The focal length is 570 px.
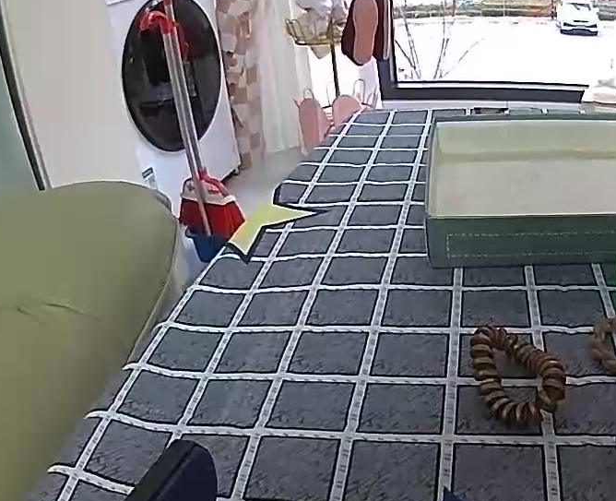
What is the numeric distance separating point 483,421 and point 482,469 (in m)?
0.028

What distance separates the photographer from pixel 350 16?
1.776 m

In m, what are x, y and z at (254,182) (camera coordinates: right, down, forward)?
(-0.196, -0.240, 2.015)

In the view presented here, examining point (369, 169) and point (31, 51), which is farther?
point (31, 51)

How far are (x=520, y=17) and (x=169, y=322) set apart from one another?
6.800ft

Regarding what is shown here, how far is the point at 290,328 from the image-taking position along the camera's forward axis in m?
0.320

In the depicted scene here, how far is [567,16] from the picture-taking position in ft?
6.178

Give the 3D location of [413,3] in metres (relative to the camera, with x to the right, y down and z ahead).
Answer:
(0.375, -0.986, 2.089)

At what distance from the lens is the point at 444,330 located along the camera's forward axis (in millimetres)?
291

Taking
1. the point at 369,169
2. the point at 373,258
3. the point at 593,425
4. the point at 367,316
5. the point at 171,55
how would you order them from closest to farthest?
the point at 593,425 → the point at 367,316 → the point at 373,258 → the point at 369,169 → the point at 171,55

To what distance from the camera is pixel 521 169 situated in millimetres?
449

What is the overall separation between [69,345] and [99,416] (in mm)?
269

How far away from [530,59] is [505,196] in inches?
74.84

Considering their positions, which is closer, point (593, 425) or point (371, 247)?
point (593, 425)

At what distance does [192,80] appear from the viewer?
1.785 meters

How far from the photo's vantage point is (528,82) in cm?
206.7

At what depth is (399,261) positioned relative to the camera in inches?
14.18

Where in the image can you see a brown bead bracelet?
[516,380]
